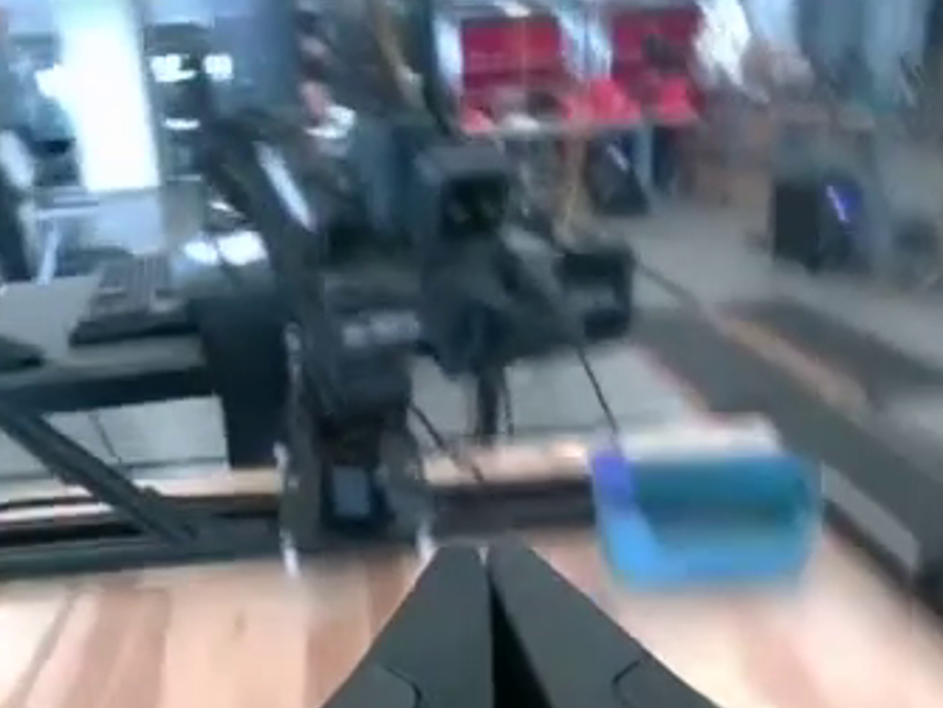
Can I get the width of the blue tray at column 704, row 520? Answer in a sentence.
Answer:
For the blue tray at column 704, row 520, the width is 15.9 cm.
What is the distance between the camera and the blue tray at column 704, row 520? Answer in a sentence.
Answer:
The estimated depth of the blue tray at column 704, row 520 from the camera is 74.3 cm.
